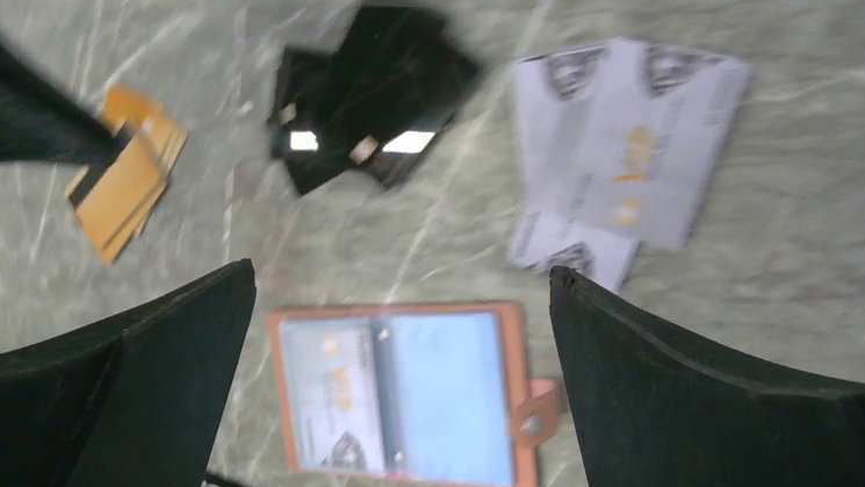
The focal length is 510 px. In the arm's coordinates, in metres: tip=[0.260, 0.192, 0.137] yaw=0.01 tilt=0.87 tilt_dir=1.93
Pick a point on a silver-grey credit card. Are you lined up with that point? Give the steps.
Silver-grey credit card: pixel (328, 345)
Spot straight below the gripper: (499, 231)
Error right in the image ≈ -0.099 m
Error up in the image ≈ -0.071 m
Image right, in the arm's axes = (cos(yaw), sin(yaw)) = (cos(0.01), sin(0.01)) = (1.000, 0.010)
Image up, in the arm's axes = (-sin(yaw), cos(yaw)) = (-0.010, 1.000)
Move = error right × image right + error up × image up = -0.099 × (1.000, 0.010) + (-0.071) × (-0.010, 1.000) = (-0.098, -0.072) m
New position = tip + move = (0.260, 0.192) + (-0.098, -0.072) = (0.162, 0.120) m
Length of the move = √((-0.098)² + (-0.072)²) = 0.122 m
Lined up (within 0.02 m)? 0.122 ≥ 0.02, so no
